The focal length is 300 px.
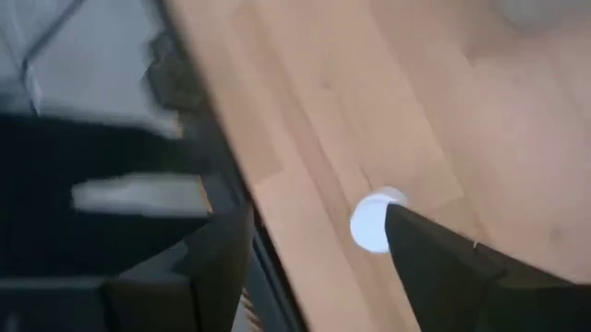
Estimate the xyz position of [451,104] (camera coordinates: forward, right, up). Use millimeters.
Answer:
(243, 126, 50)

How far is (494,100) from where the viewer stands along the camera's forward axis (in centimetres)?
23.1

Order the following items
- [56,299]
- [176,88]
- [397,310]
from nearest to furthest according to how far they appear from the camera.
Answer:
[56,299] → [397,310] → [176,88]

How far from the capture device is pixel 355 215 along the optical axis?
0.694 feet

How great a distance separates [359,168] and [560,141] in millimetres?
150

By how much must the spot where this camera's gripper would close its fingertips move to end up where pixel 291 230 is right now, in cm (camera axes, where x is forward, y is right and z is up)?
(20.5, -1.6, -4.9)

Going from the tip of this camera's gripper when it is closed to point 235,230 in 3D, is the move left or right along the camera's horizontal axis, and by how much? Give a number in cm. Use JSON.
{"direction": "left", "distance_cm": 2.7}

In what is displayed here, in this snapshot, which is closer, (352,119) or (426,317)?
(426,317)

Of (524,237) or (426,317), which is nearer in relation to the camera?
(426,317)

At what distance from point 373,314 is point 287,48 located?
0.273 metres

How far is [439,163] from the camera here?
0.251 meters

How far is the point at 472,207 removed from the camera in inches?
9.61

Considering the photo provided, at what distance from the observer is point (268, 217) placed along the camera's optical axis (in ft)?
1.061

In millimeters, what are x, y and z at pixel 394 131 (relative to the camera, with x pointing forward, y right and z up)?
(262, 86, 30)

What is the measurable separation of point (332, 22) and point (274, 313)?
0.303 m

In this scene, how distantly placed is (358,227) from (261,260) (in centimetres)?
15.8

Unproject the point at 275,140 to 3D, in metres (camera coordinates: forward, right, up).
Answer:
(0.309, -0.022, 0.026)

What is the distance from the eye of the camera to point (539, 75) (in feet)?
0.715

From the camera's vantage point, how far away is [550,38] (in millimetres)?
213

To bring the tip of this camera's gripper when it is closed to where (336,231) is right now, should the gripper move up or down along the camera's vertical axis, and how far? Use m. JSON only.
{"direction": "down", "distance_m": 0.045}

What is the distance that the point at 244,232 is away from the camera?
84 mm

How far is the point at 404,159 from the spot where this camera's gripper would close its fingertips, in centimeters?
17.6

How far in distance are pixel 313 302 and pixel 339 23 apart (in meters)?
0.278

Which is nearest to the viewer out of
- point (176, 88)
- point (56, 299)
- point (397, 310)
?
point (56, 299)

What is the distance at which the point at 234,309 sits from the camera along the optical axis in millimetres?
76

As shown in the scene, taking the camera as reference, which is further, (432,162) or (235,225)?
(432,162)

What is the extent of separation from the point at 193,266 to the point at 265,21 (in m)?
0.291
